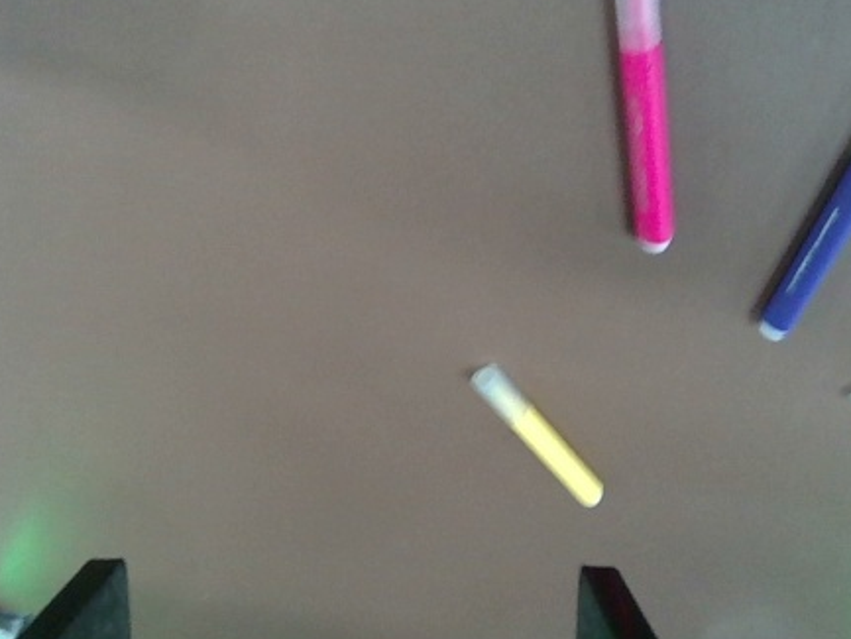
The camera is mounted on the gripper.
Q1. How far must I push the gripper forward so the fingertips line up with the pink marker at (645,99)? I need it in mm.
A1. About 149 mm, forward only.

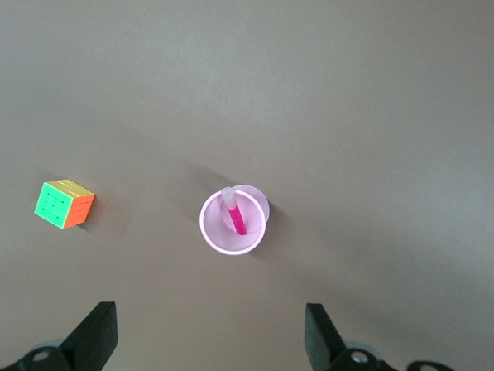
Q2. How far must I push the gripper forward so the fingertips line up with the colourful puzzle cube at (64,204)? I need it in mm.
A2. About 363 mm, forward only.

